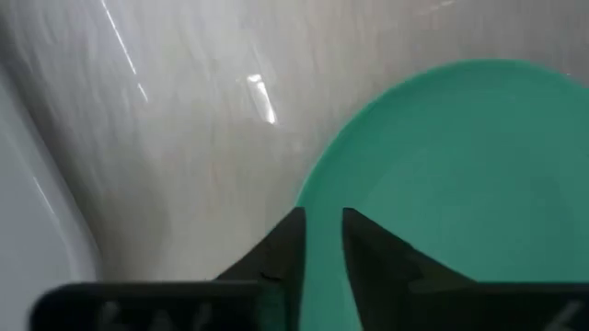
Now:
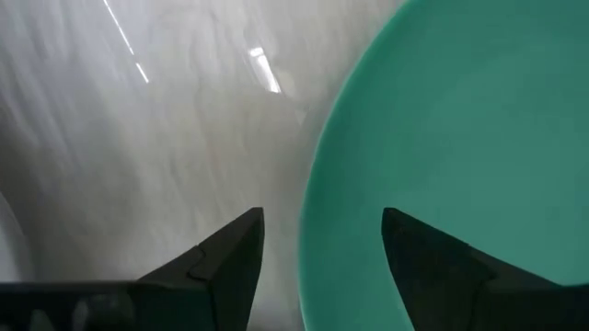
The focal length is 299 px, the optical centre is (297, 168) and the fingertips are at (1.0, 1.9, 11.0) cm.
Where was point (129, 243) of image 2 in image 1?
[161, 248]
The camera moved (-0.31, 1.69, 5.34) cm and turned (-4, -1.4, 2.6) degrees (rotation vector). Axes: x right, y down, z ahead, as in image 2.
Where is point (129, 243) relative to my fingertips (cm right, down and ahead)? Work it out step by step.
Match in image 1: (161, 248)
Lens distortion: small
Corrected for the turn = (161, 248) rotated by (4, 1.4, -2.6) degrees = (175, 231)
Parallax in x = 175 − 129 = 46 px
Pixels from centre = 175 − 297 = -122 px
Depth = (focal length × move right − pixels from centre × move ahead) / parallax = (299 × (-0.31) − (-122) × 5.34) / 46 = (-92.69 − (-651.48)) / 46 = 558.79 / 46 = 12.1 cm
Right of the camera = (x − centre x) × depth / focal length = (129 − 297) × 12.1 / 299 = -6.8 cm
Down from the camera = (y − centre y) × depth / focal length = (243 − 168) × 12.1 / 299 = 3.0 cm
From the fingertips = (right, down, depth) − fingertips = (-6.8, 3.0, 12.1) − (1.0, 1.9, 11.0) = (-7.8, 1.1, 1.1) cm
Between the fingers? no
